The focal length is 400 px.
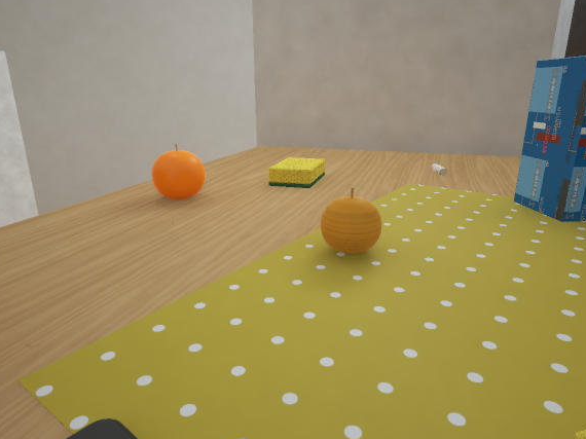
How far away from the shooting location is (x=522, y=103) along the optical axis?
91.3cm

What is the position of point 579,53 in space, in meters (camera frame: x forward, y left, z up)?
(1.109, -0.776, 0.449)

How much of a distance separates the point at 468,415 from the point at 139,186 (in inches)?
24.16

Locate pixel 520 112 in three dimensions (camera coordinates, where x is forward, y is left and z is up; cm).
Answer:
(92.0, -51.2, 24.1)

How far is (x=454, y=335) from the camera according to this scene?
10.64 inches

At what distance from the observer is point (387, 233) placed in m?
0.456

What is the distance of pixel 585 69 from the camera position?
450 millimetres

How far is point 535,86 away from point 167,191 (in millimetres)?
512

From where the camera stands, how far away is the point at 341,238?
0.376m

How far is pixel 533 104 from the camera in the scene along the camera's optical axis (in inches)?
20.98

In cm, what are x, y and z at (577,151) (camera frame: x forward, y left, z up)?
(46.6, -32.3, 7.7)

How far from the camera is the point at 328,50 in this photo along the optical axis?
1.022m

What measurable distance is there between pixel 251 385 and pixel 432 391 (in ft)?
0.324

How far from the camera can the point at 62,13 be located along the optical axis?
2.130 metres

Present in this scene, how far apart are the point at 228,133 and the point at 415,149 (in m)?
1.784

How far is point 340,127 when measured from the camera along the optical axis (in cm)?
106.9
